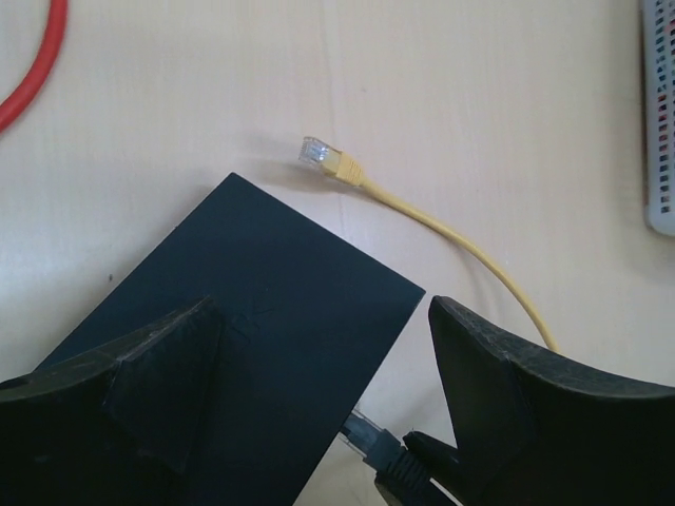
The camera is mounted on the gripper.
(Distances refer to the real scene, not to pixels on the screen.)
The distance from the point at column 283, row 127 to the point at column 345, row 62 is 0.06 meters.
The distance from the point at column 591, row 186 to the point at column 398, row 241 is 0.23 meters.
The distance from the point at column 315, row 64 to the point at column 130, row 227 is 0.13 meters.
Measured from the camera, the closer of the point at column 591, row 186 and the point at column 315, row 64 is the point at column 315, row 64.
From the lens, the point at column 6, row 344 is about 0.15 meters away.
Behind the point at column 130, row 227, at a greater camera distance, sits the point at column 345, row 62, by 0.06 meters.
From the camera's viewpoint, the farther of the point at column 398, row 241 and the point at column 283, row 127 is the point at column 398, row 241.
